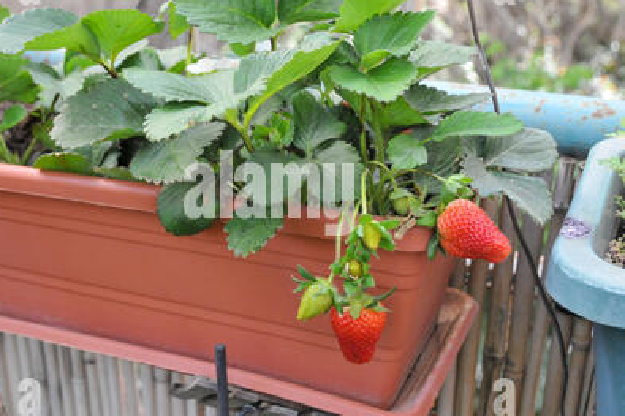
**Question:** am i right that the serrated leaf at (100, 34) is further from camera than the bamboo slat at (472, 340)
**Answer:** No.

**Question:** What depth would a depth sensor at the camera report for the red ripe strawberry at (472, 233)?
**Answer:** 60.3 centimeters or so.

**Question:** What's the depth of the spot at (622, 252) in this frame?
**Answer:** Depth: 63.3 centimeters.

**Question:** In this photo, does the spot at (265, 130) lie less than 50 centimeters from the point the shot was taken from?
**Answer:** No.

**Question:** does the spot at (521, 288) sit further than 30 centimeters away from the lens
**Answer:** Yes.

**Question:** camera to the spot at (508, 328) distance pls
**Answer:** 82.4 centimeters, roughly.

